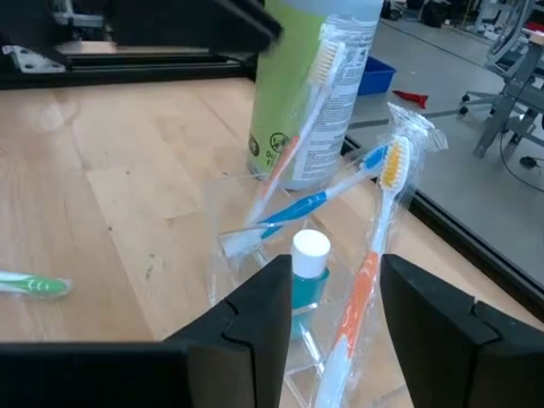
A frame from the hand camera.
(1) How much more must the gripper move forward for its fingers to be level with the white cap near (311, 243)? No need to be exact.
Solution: Looking down the gripper's axis, the fingertips are behind the white cap near (311, 243) by 10 centimeters.
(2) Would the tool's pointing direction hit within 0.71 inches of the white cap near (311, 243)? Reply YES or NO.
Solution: NO.
